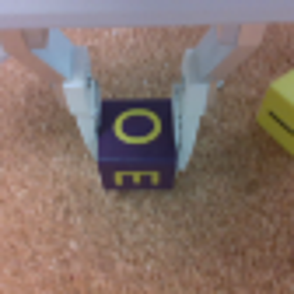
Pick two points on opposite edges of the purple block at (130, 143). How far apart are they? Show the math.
Actual size ≈ 3.6 cm
Opposite edges: (99, 143), (173, 143)
Apparent size = 173 − 99 = 74 px
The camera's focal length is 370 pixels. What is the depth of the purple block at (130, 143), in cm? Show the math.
Distance from the camera = focal length × actual size / apparent size = 370 × 3.6 / 74 = 18.0 cm
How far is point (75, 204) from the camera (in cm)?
20.6
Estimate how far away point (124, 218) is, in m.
0.20
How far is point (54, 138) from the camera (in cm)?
22.8
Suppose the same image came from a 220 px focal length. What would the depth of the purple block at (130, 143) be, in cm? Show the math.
Distance from the camera = focal length × actual size / apparent size = 220 × 3.6 / 74 = 10.7 cm
